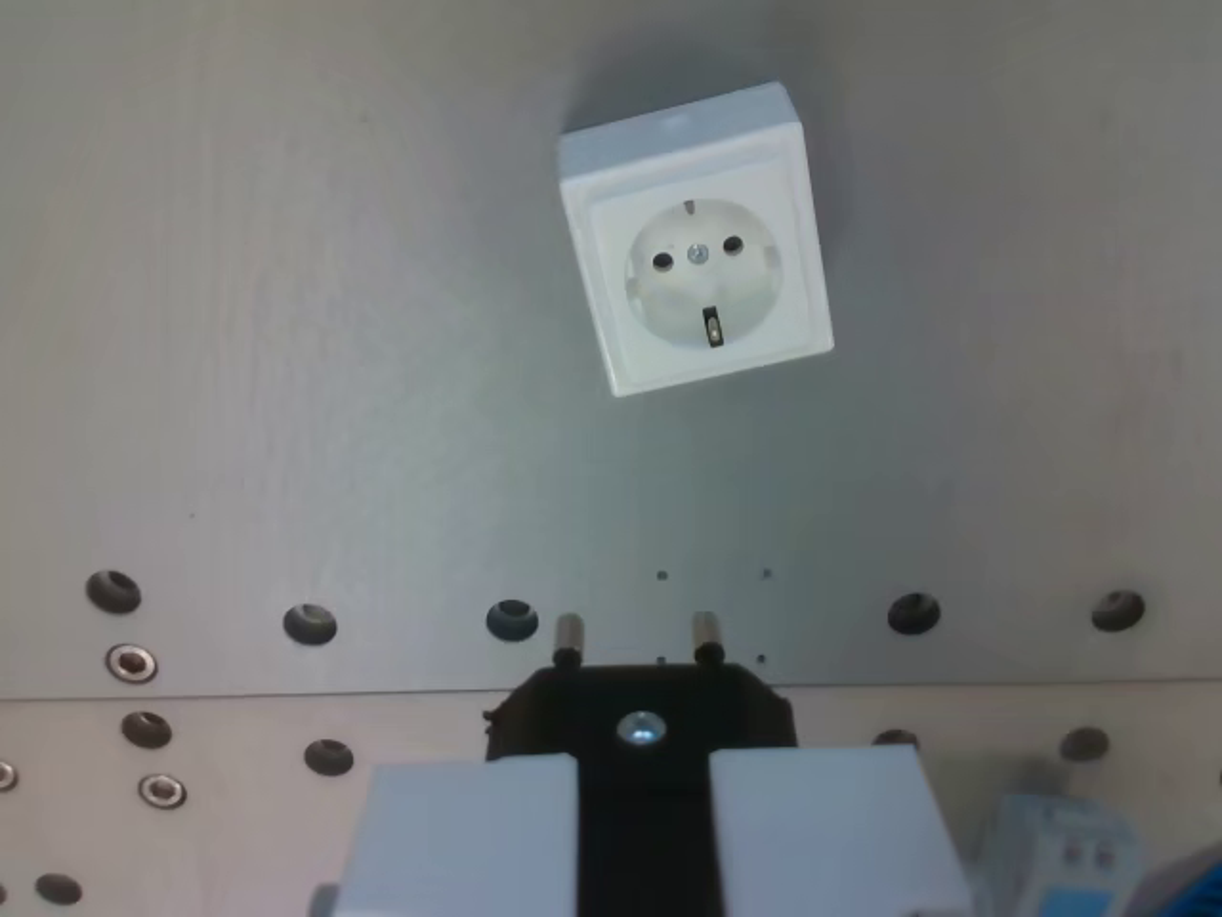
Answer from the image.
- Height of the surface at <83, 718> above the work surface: 0 cm
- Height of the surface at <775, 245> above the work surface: 5 cm
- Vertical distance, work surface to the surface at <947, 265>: 0 cm
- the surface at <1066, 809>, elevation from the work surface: 2 cm
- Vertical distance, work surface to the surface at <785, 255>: 5 cm
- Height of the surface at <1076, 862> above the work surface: 4 cm
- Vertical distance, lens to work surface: 33 cm
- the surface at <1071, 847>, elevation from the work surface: 4 cm
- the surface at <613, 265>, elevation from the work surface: 5 cm
